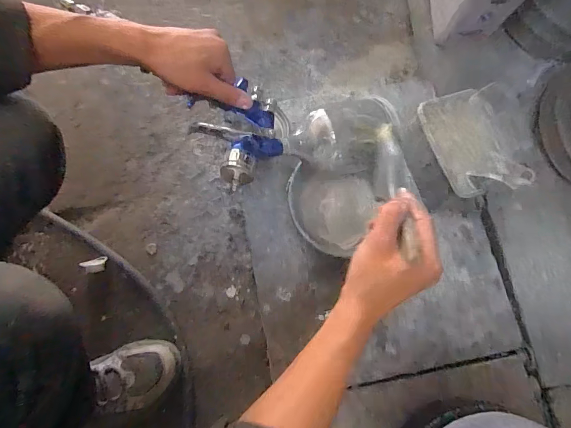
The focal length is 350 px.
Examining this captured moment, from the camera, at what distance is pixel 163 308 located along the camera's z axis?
1.967 feet

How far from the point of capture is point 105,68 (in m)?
0.705

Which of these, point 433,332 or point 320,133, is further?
point 433,332

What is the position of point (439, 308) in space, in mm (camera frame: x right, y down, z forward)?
(248, 152, 556)

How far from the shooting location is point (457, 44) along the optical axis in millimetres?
676

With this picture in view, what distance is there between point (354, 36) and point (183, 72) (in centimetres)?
52.0

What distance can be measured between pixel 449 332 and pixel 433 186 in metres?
0.233

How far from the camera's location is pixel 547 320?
56.8cm

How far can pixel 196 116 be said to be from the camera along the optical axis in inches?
27.27

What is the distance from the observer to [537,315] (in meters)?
0.571

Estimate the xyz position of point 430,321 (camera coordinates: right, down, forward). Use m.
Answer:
(0.230, 0.171, 0.549)

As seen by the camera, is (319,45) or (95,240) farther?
(319,45)

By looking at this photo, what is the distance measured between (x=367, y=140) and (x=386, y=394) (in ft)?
1.247

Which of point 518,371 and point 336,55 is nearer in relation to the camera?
point 518,371

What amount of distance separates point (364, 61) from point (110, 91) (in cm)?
52.8

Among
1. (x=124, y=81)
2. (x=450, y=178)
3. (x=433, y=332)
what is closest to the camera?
(x=450, y=178)

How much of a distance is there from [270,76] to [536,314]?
25.43 inches

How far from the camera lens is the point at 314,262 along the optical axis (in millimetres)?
542

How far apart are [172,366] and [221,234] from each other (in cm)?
23.1

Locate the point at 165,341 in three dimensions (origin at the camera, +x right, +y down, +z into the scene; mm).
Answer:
(-199, 213, 574)

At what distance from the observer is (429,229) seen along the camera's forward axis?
0.326m

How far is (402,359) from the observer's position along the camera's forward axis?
1.754 feet

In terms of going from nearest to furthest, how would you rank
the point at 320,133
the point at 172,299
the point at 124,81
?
1. the point at 320,133
2. the point at 172,299
3. the point at 124,81
